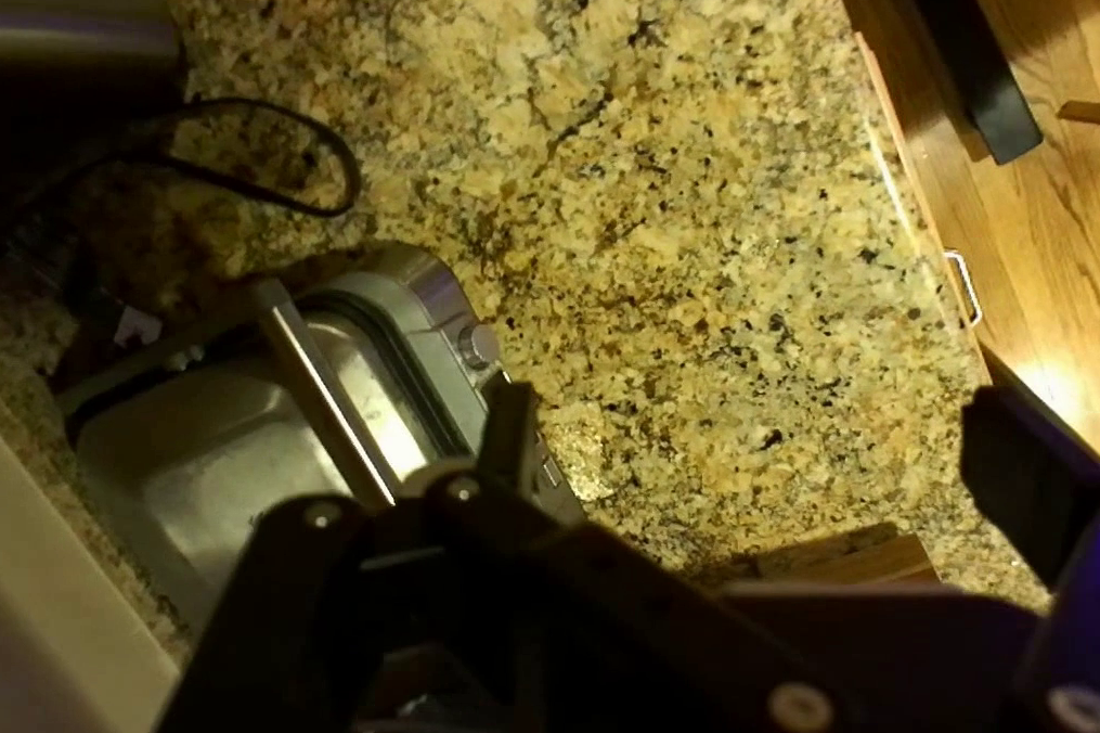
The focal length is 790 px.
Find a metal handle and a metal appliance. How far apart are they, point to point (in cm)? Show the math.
Metal handle: pixel (313, 381), depth ≈ 43.1 cm
Metal appliance: pixel (217, 429), depth ≈ 50.8 cm
Gap across the image ≈ 9.6 cm
Depth gap = 50.8 − 43.1 = 7.7 cm
Straight-line distance = √(gap across the image² + depth gap²) = √(9.6² + 7.7²) = 12.3 cm
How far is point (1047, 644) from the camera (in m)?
0.077
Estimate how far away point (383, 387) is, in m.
0.521
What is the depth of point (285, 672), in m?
0.081
